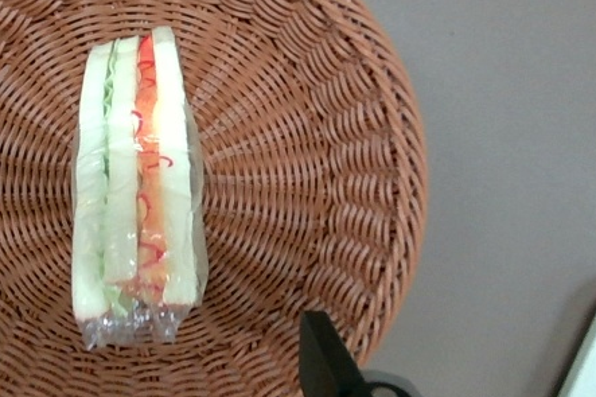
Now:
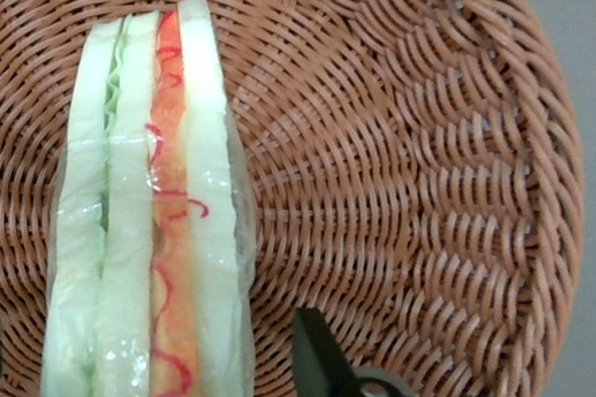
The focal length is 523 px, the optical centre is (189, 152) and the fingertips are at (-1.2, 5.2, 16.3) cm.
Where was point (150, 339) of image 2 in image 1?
[137, 235]
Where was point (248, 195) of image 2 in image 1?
[199, 153]
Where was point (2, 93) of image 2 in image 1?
[25, 96]
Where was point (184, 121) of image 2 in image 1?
[157, 108]
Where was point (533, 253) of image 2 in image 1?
[396, 197]
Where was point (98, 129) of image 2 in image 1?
[100, 115]
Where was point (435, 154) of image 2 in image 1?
[338, 133]
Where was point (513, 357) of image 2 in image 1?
[386, 269]
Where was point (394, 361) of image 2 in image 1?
[316, 287]
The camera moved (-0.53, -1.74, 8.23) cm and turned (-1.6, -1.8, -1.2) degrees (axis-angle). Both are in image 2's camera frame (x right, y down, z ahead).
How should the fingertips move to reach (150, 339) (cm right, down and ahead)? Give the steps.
Same point in image 1: (137, 235)
Lens distortion: small
Corrected for the turn = (137, 235) rotated by (1.6, 1.8, 1.2) degrees = (152, 219)
Parallax in y = 219 - 339 = -120 px
Pixels from centre = 219 - 152 = 67 px
Depth = (focal length × move down - pixels from centre × move ahead) / parallax = (523 × (-1.74) - 67 × 8.23) / (-120) = (-910.02 - 551.41) / (-120) = -1461.43 / (-120) = 12.2 cm
Right of the camera = (x - centre x) × depth / focal length = (150 - 189) × 12.2 / 523 = -0.9 cm
Down from the camera = (y - centre y) × depth / focal length = (339 - 152) × 12.2 / 523 = 4.4 cm
Offset = (right, down, depth) - fingertips = (-0.9, 4.4, 12.2) - (-1.2, 5.2, 16.3) = (0.3, -0.8, -4.1) cm
Between the fingers? maybe
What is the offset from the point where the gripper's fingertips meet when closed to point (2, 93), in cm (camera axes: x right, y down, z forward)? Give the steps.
Same point in image 1: (25, 96)
Lens distortion: small
Corrected for the turn = (25, 96) rotated by (1.6, 1.8, 1.2) degrees = (44, 79)
Parallax in x = 44 - 2 = 42 px
Pixels from centre = 44 - 189 = -145 px
Depth = (focal length × move right - pixels from centre × move ahead) / parallax = (523 × (-0.53) - (-145) × 8.23) / 42 = (-277.19 - (-1193.35)) / 42 = 916.16 / 42 = 21.8 cm
Right of the camera = (x - centre x) × depth / focal length = (2 - 189) × 21.8 / 523 = -7.8 cm
Down from the camera = (y - centre y) × depth / focal length = (93 - 152) × 21.8 / 523 = -2.5 cm
Offset = (right, down, depth) - fingertips = (-7.8, -2.5, 21.8) - (-1.2, 5.2, 16.3) = (-6.6, -7.7, 5.5) cm
Between the fingers? no
